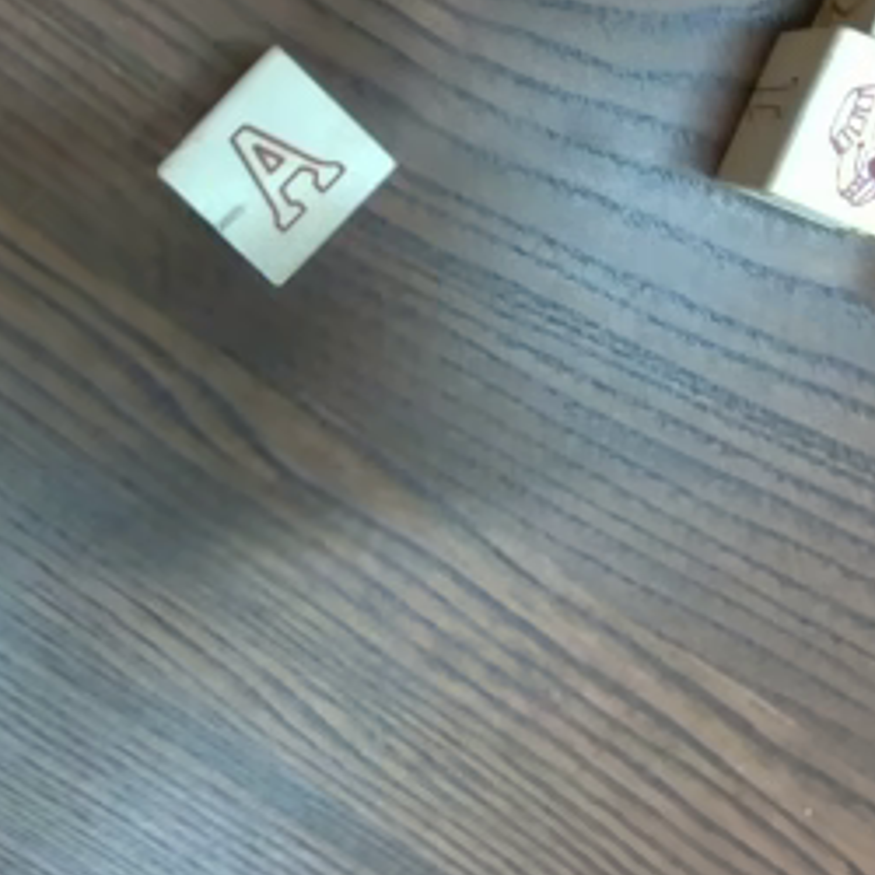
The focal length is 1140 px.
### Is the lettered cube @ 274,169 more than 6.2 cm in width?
No

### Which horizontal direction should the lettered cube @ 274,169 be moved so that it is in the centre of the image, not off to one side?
right

